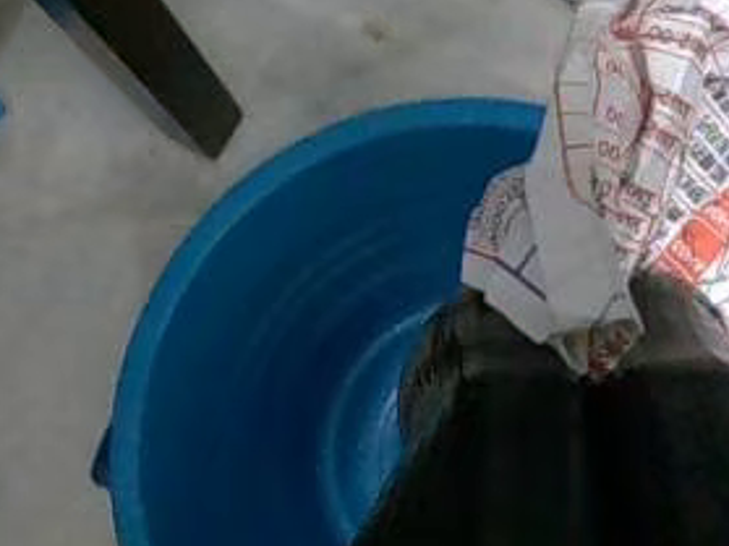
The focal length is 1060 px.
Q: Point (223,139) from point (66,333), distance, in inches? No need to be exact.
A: 6 inches
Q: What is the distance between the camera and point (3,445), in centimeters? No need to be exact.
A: 69 centimeters
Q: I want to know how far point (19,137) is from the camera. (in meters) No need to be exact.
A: 0.72 meters
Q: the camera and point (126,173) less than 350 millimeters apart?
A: No
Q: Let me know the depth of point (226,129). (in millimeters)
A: 690 millimeters
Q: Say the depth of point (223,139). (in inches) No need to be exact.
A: 27 inches
